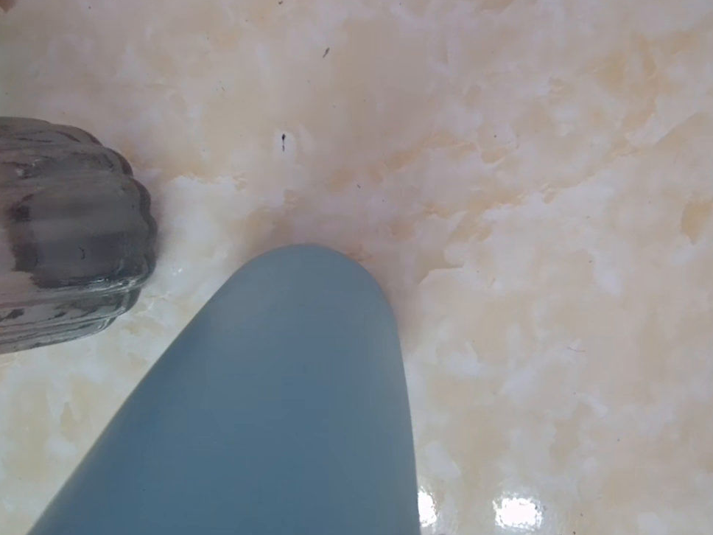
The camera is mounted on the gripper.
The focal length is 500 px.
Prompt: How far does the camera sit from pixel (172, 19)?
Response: 0.271 m

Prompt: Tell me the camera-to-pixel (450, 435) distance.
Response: 0.280 m

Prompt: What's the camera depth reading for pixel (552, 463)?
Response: 0.275 m

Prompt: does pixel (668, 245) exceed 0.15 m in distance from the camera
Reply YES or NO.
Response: YES

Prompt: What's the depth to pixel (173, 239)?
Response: 0.286 m

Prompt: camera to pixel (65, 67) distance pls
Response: 0.280 m

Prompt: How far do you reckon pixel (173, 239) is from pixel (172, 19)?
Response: 0.107 m

